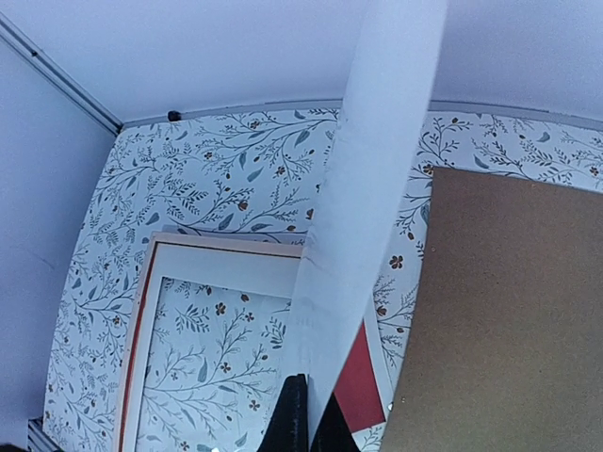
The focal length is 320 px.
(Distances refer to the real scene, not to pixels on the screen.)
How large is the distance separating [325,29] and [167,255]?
15.63 inches

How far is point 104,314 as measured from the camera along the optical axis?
0.466 meters

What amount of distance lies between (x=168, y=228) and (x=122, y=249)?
108 mm

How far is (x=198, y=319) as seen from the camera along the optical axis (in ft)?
1.359

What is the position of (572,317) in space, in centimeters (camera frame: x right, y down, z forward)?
(31.8, 11.1, 27.7)

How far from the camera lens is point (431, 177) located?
1.290ft

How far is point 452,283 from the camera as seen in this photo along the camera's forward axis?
1.108 ft

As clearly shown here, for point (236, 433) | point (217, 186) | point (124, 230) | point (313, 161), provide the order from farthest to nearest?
point (124, 230)
point (217, 186)
point (313, 161)
point (236, 433)

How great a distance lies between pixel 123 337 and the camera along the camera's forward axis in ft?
1.446

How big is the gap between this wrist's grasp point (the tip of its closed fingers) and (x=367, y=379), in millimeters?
275

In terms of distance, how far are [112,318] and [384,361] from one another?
43.1 centimetres

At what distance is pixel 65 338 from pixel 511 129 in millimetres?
845

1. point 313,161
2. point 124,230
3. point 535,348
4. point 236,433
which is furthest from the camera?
point 124,230

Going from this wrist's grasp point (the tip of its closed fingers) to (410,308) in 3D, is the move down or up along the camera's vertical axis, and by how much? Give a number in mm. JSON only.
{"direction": "down", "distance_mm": 44}

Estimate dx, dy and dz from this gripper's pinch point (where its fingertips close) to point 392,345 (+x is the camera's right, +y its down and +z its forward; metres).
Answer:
(0.099, 0.084, 0.242)

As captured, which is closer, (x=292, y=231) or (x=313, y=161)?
(x=292, y=231)

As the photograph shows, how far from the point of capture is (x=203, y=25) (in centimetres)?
38.2

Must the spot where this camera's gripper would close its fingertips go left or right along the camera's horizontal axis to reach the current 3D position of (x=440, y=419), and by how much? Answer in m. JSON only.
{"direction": "right", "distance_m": 0.149}

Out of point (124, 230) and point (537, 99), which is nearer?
point (537, 99)

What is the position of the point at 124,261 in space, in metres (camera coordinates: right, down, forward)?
(-0.307, 0.064, 0.491)

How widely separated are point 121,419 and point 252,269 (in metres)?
0.327

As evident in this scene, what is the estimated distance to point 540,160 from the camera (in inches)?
13.92

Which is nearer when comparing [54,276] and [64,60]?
[64,60]

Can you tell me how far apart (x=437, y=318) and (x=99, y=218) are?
0.611 metres

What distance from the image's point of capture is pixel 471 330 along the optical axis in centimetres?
31.2

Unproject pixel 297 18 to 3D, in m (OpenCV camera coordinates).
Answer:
(-0.008, -0.265, 0.355)

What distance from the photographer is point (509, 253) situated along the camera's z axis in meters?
0.328
